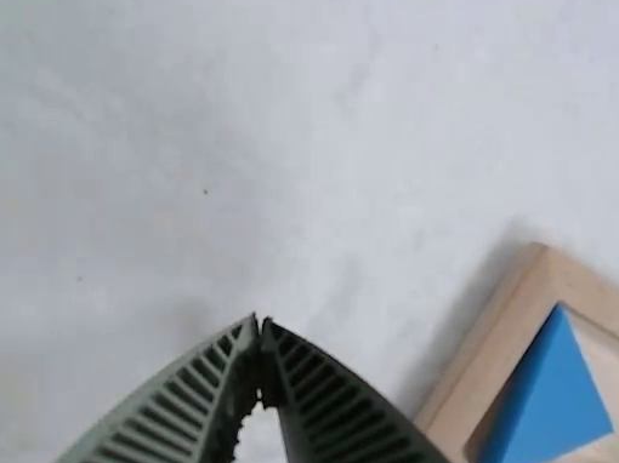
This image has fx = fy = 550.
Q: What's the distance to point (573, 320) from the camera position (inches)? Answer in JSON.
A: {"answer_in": 5.5}
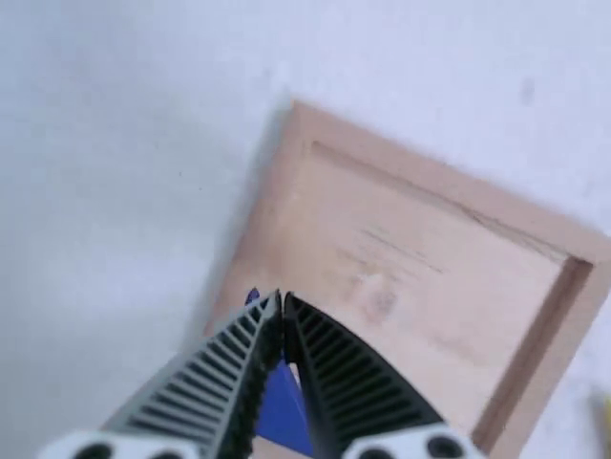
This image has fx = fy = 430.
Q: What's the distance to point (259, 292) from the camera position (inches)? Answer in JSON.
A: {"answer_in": 6.0}
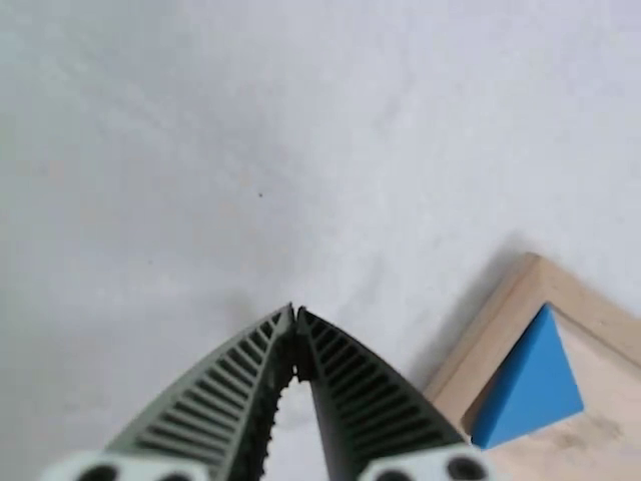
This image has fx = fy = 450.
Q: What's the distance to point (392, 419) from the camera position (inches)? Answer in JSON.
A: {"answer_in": 3.4}
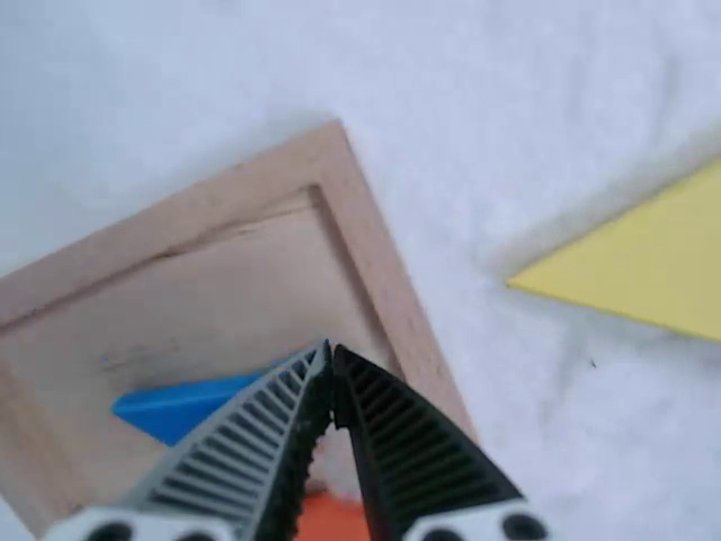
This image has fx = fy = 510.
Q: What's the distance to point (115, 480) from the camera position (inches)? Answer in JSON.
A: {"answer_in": 5.5}
